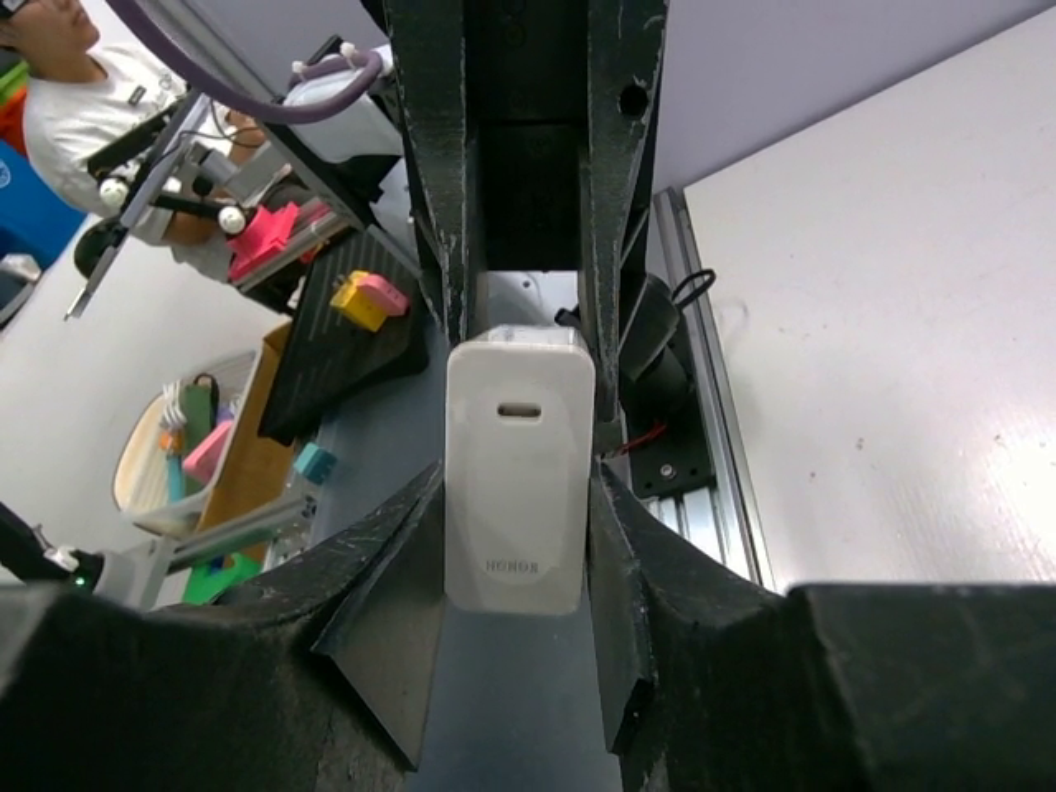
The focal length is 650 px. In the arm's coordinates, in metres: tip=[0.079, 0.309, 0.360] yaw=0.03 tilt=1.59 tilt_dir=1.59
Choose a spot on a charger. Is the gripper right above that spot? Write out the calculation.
Charger: at (518, 380)
Going straight down, the gripper lands at: (517, 473)
Error right in the image ≈ 0.015 m
Error up in the image ≈ 0.006 m
Image right, in the arm's axes = (cos(yaw), sin(yaw)) = (cos(0.03), sin(0.03)) = (1.000, 0.030)
Image up, in the arm's axes = (-sin(yaw), cos(yaw)) = (-0.030, 1.000)
Move = error right × image right + error up × image up = 0.015 × (1.000, 0.030) + 0.006 × (-0.030, 1.000) = (0.015, 0.006) m
Goal = tip + move = (0.079, 0.309) + (0.015, 0.006) = (0.094, 0.315) m
Distance to move = √(0.015² + 0.006²) = 0.016 m
Lined up (within 0.02 m)? 0.016 < 0.02, so yes
